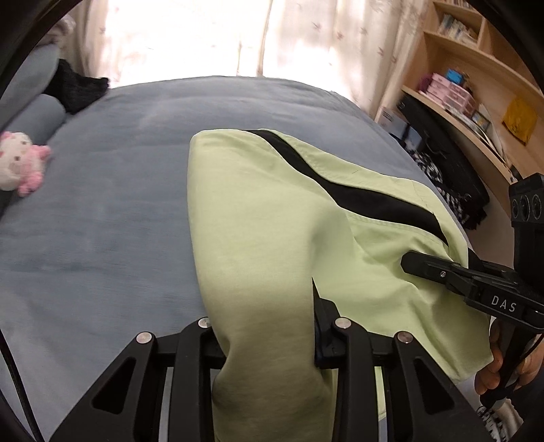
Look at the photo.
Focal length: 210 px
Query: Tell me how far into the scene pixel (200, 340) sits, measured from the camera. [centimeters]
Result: It's roughly 7.0 centimeters from the lens.
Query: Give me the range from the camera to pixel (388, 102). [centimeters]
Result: Looks like 102.3 centimeters.
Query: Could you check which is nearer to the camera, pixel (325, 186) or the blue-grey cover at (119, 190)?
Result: Pretty sure it's pixel (325, 186).
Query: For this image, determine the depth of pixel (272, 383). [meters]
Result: 0.060 meters from the camera.
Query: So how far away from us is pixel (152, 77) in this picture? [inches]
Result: Somewhere near 30.5 inches.
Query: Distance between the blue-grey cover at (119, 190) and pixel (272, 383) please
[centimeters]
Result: Roughly 46.4 centimeters.
